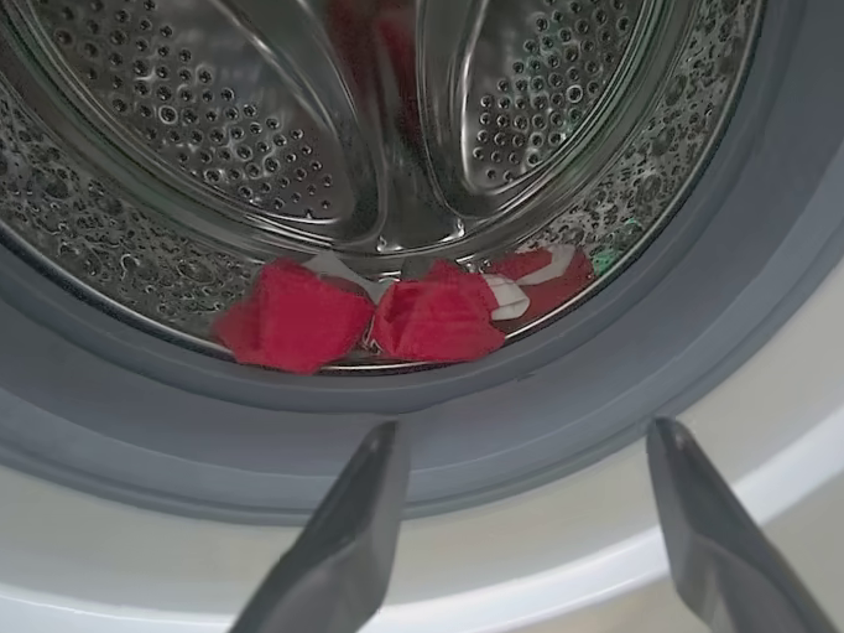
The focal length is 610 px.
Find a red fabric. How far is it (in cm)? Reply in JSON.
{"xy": [295, 327], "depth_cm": 23.9}
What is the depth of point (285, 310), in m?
0.238
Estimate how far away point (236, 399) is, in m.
0.225
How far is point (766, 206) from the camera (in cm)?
18.7
